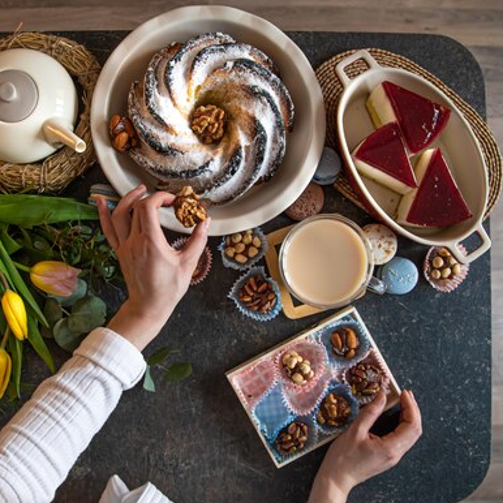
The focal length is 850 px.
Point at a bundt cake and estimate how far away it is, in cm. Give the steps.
Pixel: (210, 117)
Endpoints: (202, 34), (219, 203)
Span in the image = sqrt((219 - 202)**2 + (203 - 34)**2) = 170 px
True span ~ 20.1 cm
Depth = focal length * true span / span in the image = 850 * 20.1 / 170 = 100.5 cm
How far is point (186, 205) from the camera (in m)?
0.995
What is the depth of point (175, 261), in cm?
93.8
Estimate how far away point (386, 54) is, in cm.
112.1
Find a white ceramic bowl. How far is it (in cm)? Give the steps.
Pixel: (447, 143)
Endpoints: (343, 60), (484, 250)
Span in the image = sqrt((484 - 343)**2 + (250 - 60)**2) = 237 px
True span ~ 30.3 cm
Depth = focal length * true span / span in the image = 850 * 30.3 / 237 = 108.7 cm
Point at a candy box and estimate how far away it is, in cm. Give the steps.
Pixel: (313, 386)
Endpoints: (253, 424), (375, 344)
Span in the image = sqrt((375 - 253)**2 + (424 - 344)**2) = 146 px
True span ~ 19.2 cm
Depth = focal length * true span / span in the image = 850 * 19.2 / 146 = 111.8 cm
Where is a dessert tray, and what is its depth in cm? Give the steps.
Pixel: (245, 33)
Endpoints: (112, 54), (316, 163)
Span in the image = sqrt((316 - 112)**2 + (163 - 54)**2) = 231 px
True span ~ 28.1 cm
Depth = focal length * true span / span in the image = 850 * 28.1 / 231 = 103.4 cm
